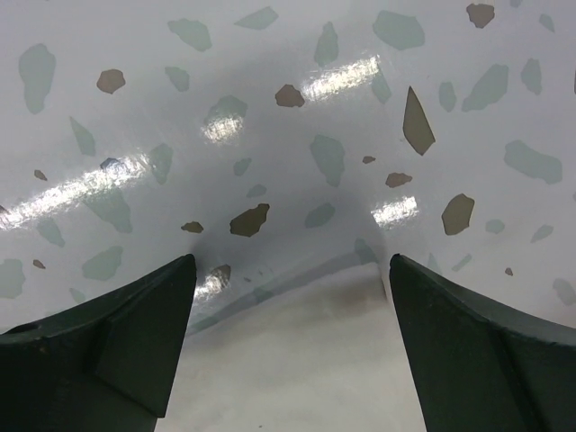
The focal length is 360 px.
Query: Could you check which is nearer to the camera, the spot at pixel (193, 319) or the spot at pixel (156, 284)?
Result: The spot at pixel (156, 284).
Query: Can you tell how far the spot at pixel (550, 43) is from the camera? I need it in centimetres.
Result: 13.8cm.
Query: How much is the distance from the spot at pixel (547, 76) to the spot at pixel (156, 284)? I need it in centimetres.
Result: 16.8cm.
Query: Let me know the depth of the spot at pixel (455, 81). I need it in centimetres.
Result: 13.9cm.
Query: Estimate depth: the spot at pixel (247, 88). I need it in centimetres.
Result: 13.3cm.
Query: What's the distance to the spot at pixel (60, 47) from the camera position? I need it in centimetres.
Result: 12.3cm.
Query: Compute the depth of the spot at pixel (547, 76) in camera coordinates. I need it in centimetres.
Result: 14.2cm.
